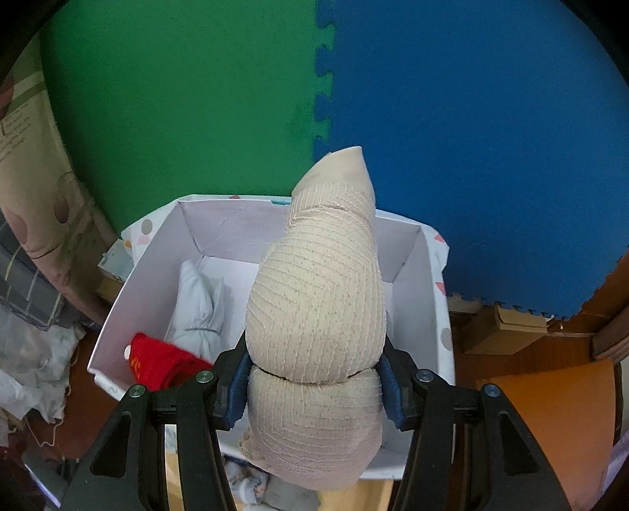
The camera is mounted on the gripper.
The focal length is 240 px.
### Tell me how far into the scene the spot at pixel column 409, row 288 sits, measured from the camera. Measure in cm. Round it.
25 cm.

### The box at column 118, row 315 vs the spot at pixel column 317, row 302, which is nearer the lens?
The spot at pixel column 317, row 302.

### What's the depth of the spot at pixel column 158, row 118 in this frame in cm? Round it.
33 cm.

### Hey, which is nearer the camera, the spot at pixel column 200, row 283 or the spot at pixel column 236, row 241?
The spot at pixel column 200, row 283.

### At what distance from the camera does the spot at pixel column 191, row 267 appear in cm? Round it.
26 cm.

### distance from camera to the spot at pixel column 425, row 92 in cm? Round it.
24 cm.

